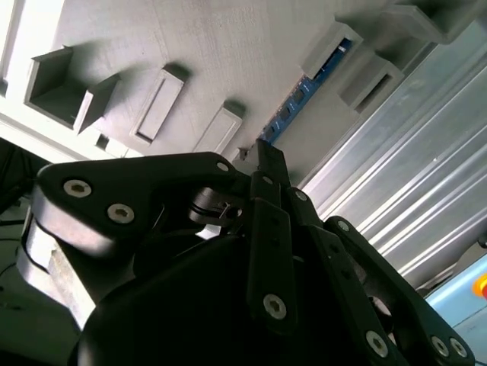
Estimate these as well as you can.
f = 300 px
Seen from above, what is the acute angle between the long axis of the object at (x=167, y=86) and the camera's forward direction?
33 degrees
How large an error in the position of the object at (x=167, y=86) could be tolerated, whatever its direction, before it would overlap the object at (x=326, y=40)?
77 mm
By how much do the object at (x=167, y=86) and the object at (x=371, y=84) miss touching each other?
106 mm
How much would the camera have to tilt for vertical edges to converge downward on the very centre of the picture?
33 degrees
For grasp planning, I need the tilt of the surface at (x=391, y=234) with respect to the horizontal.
1 degree
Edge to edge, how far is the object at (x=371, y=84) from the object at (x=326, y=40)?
20 mm
